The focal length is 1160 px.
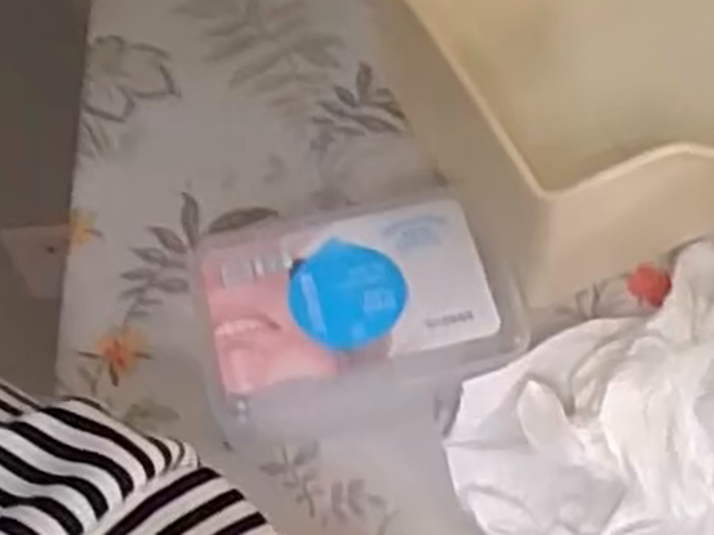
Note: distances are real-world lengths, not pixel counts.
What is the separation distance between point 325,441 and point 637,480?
0.089 m

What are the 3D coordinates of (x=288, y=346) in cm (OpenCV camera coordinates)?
(-1.9, 2.2, 31.8)

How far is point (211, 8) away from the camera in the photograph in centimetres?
43.3

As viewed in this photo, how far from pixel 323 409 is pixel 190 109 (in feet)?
0.456

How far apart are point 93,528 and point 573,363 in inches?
6.09

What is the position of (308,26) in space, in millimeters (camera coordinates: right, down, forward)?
(-18, -88, 427)

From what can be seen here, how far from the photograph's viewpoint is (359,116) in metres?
0.406

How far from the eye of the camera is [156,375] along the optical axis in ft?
1.169

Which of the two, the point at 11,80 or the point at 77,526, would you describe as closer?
the point at 77,526

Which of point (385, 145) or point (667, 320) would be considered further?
point (385, 145)

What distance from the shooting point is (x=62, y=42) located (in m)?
0.693

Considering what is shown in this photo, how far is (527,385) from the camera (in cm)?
32.5

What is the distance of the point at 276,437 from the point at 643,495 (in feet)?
0.344

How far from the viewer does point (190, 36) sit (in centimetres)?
43.1

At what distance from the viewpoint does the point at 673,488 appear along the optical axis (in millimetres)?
310

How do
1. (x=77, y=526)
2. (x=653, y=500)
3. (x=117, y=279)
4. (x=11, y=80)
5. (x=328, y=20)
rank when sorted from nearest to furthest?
1. (x=77, y=526)
2. (x=653, y=500)
3. (x=117, y=279)
4. (x=328, y=20)
5. (x=11, y=80)

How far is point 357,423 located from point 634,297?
97mm

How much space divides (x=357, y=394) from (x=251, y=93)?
14.0 cm

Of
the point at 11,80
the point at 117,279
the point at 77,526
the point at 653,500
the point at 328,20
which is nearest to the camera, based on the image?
the point at 77,526

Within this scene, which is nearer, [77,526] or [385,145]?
[77,526]

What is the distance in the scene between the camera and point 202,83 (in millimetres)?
418

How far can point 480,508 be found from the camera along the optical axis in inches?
12.66

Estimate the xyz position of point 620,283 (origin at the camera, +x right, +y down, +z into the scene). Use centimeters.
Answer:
(8.2, 0.5, 36.1)
